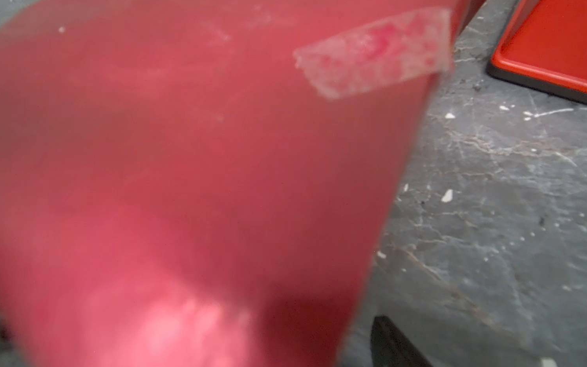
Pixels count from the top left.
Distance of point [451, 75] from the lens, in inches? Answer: 6.1 inches.
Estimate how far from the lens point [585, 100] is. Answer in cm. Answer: 13.3 centimetres.
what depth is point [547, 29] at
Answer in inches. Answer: 4.8 inches.
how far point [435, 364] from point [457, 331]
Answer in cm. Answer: 1.4 centimetres.
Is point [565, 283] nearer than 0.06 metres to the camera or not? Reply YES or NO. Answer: NO.
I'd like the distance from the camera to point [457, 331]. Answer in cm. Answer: 9.9 centimetres.
